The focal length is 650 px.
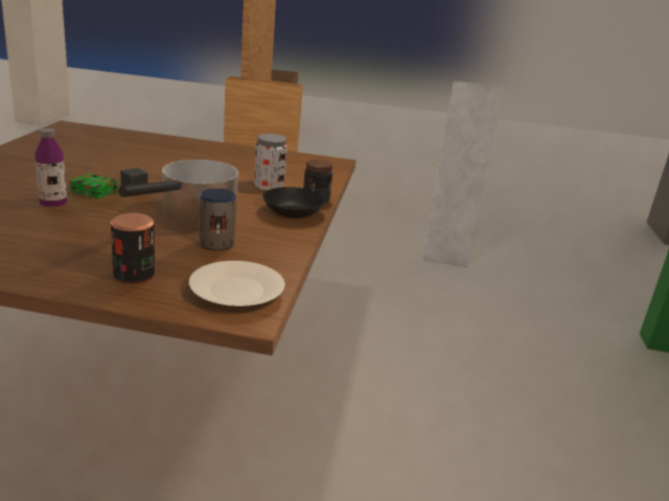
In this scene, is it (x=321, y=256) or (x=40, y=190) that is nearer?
(x=40, y=190)

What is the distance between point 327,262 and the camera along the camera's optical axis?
8.986 feet

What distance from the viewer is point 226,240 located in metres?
1.292

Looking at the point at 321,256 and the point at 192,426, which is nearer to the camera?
the point at 192,426

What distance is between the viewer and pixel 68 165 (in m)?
1.676

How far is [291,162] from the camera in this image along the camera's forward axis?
188.6 cm

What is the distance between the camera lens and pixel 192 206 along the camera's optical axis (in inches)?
54.76

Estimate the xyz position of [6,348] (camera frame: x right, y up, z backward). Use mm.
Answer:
(-1014, -303, -1954)

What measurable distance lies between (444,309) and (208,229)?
1395 millimetres

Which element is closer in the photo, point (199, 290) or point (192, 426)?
point (199, 290)

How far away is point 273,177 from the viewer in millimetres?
1621

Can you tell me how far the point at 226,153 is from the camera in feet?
6.235

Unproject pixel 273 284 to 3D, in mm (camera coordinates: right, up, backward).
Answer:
(-110, -61, -1165)

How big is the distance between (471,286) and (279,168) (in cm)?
131.0

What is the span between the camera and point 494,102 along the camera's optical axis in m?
2.544

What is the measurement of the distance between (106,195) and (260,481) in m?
0.788

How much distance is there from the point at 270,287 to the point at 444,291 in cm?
155.0
